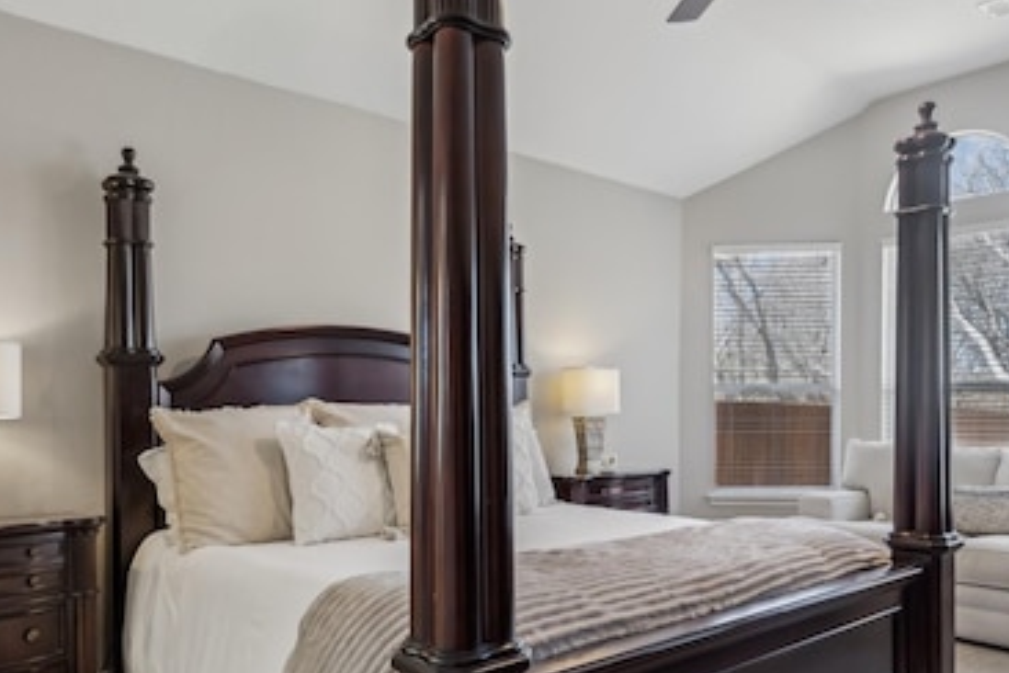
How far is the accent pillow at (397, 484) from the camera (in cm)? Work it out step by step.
Opposite edges: (386, 425), (408, 532)
Actual size ≈ 40.2 cm
Apparent size = √((408 - 386)² + (532 - 425)²) = 109 px
Focal length ≈ 830 px
Depth = focal length × actual size / apparent size = 830 × 40.2 / 109 = 306.1 cm
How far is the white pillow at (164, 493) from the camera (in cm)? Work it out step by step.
Opposite edges: (145, 450), (174, 532)
Actual size ≈ 32.4 cm
Apparent size = √((174 - 145)² + (532 - 450)²) = 87 px
Depth = focal length × actual size / apparent size = 830 × 32.4 / 87 = 309.1 cm
